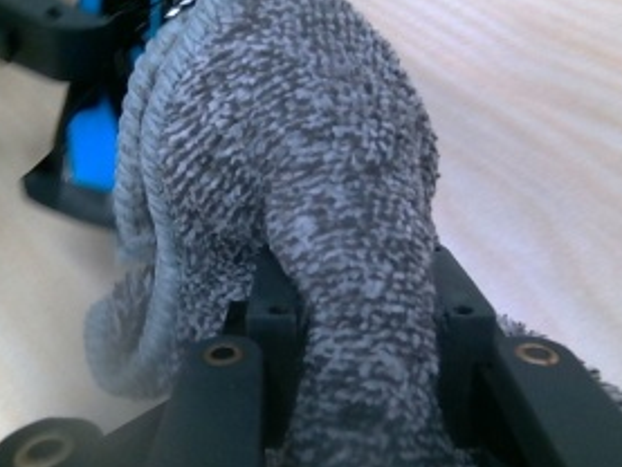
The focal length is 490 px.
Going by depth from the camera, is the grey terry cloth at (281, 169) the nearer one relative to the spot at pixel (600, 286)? yep
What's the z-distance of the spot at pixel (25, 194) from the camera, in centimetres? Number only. 10.7
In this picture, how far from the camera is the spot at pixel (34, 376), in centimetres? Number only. 13.0
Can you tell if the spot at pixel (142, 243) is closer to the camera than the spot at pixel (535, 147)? yep
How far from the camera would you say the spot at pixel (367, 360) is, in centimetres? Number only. 6.8
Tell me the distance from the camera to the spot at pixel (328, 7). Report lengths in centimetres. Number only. 8.7
